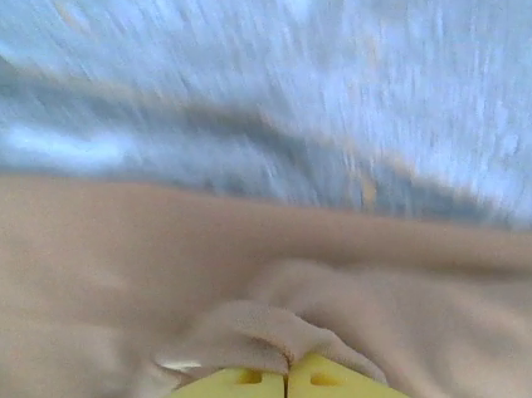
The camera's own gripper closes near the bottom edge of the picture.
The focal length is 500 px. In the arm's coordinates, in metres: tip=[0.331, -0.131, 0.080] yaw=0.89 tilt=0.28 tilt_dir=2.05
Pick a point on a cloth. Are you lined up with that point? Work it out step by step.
Cloth: pixel (68, 300)
Where the gripper would land: (262, 271)
Gap right in the image ≈ -0.060 m
Gap up in the image ≈ -0.007 m
Image right, in the arm's axes = (cos(yaw), sin(yaw)) = (cos(0.89), sin(0.89)) = (0.629, 0.777)
Image up, in the arm's axes = (-sin(yaw), cos(yaw)) = (-0.777, 0.629)
Move = gap right × image right + gap up × image up = -0.060 × (0.629, 0.777) + (-0.007) × (-0.777, 0.629) = (-0.032, -0.051) m
Goal = tip + move = (0.331, -0.131) + (-0.032, -0.051) = (0.299, -0.182) m
Distance to move = √((-0.032)² + (-0.051)²) = 0.060 m
Lined up (within 0.02 m)? 0.060 ≥ 0.02, so no
